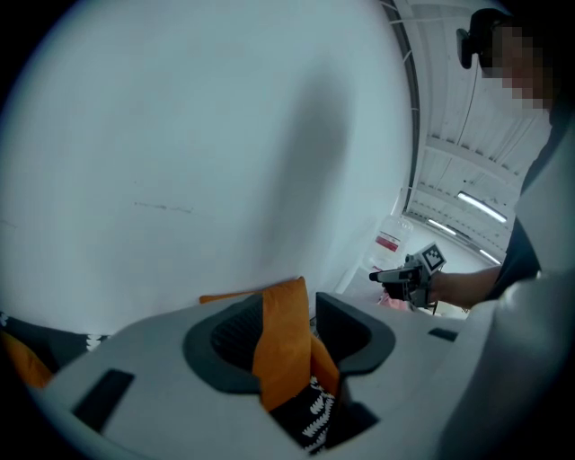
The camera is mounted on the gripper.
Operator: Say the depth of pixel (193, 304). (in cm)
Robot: 27.8 cm.
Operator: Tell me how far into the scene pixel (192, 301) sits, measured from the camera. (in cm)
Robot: 27.4 cm.
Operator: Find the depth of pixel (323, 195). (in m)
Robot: 0.454 m.
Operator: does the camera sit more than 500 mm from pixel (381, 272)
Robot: Nope.
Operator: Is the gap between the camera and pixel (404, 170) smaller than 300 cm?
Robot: Yep.
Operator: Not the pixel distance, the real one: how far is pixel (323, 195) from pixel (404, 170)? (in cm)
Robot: 223.0 cm.
